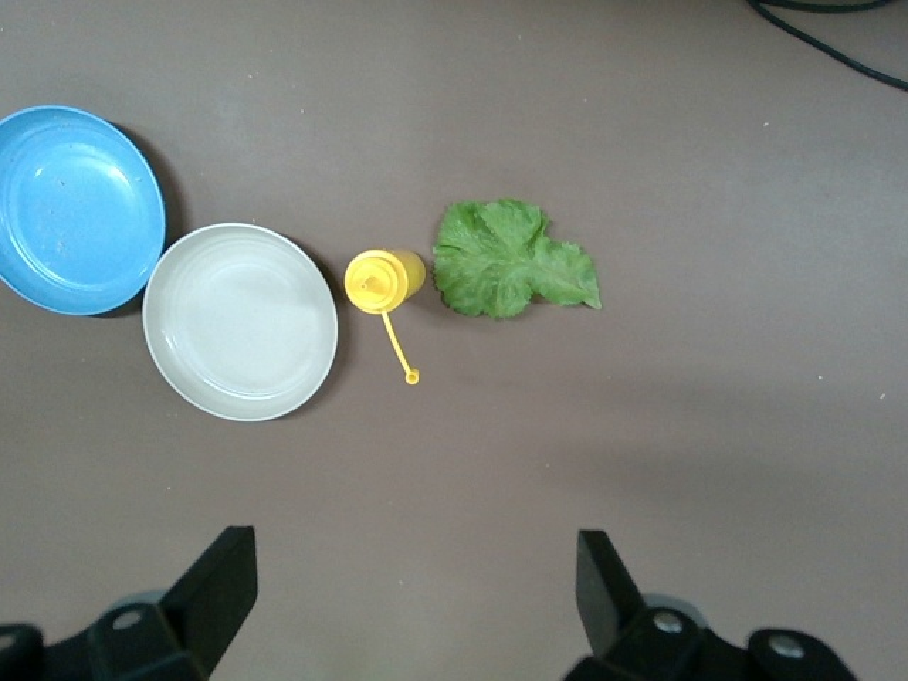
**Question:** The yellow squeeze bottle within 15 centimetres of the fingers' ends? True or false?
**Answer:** False

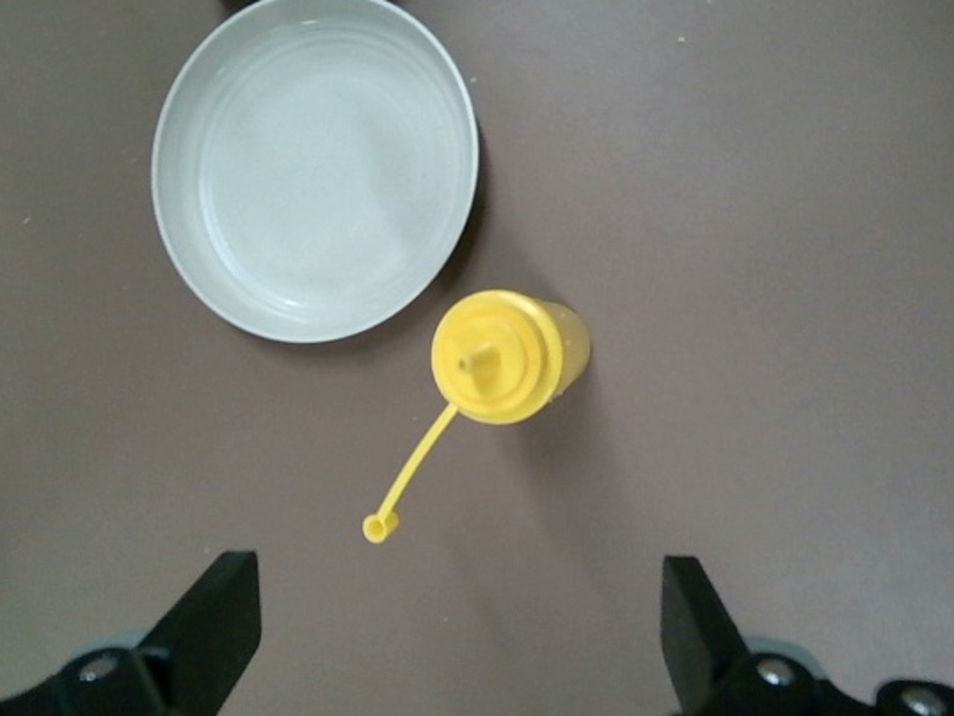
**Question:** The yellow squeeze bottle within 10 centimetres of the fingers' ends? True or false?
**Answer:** True

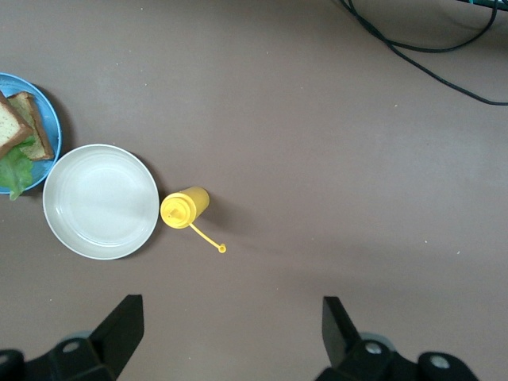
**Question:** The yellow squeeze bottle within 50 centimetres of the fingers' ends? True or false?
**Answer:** True

